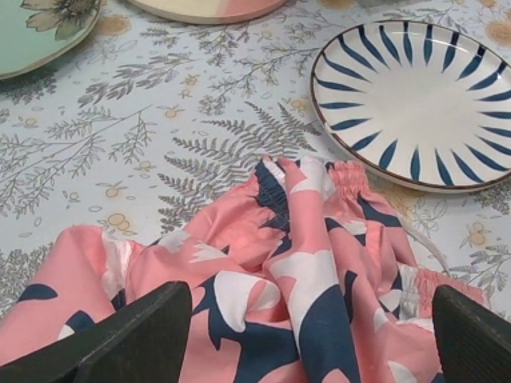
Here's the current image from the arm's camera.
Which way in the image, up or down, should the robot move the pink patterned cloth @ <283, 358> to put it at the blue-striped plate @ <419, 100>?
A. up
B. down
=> A
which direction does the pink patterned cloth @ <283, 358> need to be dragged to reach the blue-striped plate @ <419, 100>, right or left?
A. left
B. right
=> B
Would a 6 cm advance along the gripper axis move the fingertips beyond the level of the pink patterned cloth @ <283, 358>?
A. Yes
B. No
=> A
